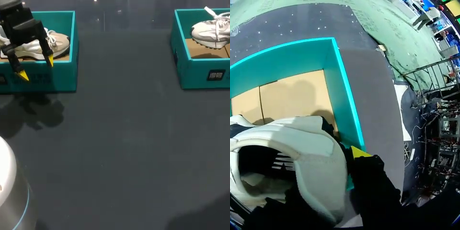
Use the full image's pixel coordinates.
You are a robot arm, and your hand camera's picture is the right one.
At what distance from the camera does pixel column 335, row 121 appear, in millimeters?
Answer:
293 mm from the camera.
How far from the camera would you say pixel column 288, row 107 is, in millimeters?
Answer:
About 251 mm.
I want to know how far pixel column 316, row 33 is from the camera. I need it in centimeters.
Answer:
About 107.6 cm from the camera.
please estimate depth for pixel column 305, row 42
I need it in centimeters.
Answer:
Roughly 14.4 cm.
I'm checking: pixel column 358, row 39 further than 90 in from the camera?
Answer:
no
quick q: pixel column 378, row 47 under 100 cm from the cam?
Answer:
no
